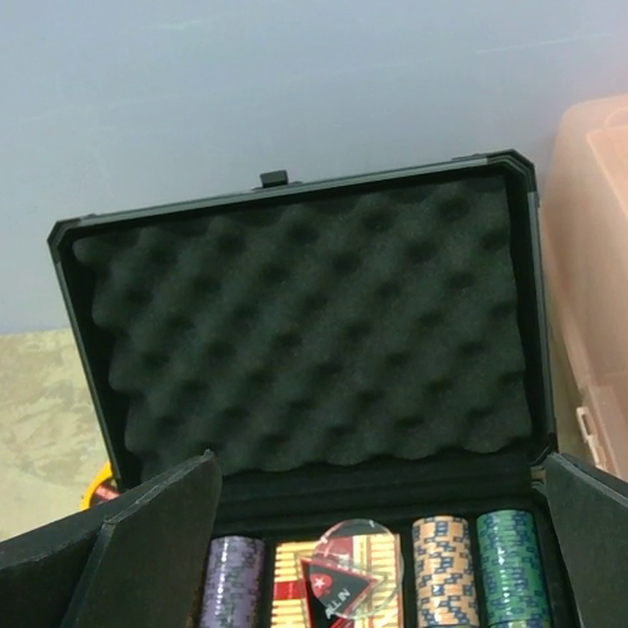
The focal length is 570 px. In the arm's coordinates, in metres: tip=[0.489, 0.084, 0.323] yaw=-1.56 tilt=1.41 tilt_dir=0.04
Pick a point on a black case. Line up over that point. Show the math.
Black case: at (390, 428)
Going straight down, the gripper lands at: (429, 571)
Gap right in the image ≈ -0.035 m
Gap up in the image ≈ 0.129 m
Image right, in the arm's axes = (cos(yaw), sin(yaw)) = (cos(-1.56), sin(-1.56)) = (0.011, -1.000)
Image up, in the arm's axes = (-sin(yaw), cos(yaw)) = (1.000, 0.011)
Move = gap right * image right + gap up * image up = -0.035 * (0.011, -1.000) + 0.129 * (1.000, 0.011) = (0.129, 0.036) m
Target = tip + move = (0.489, 0.084) + (0.129, 0.036) = (0.618, 0.120) m
Distance to move = sqrt(0.129^2 + 0.036^2) = 0.134 m
Lined up before the move (within 0.02 m)? 0.134 >= 0.02, so no
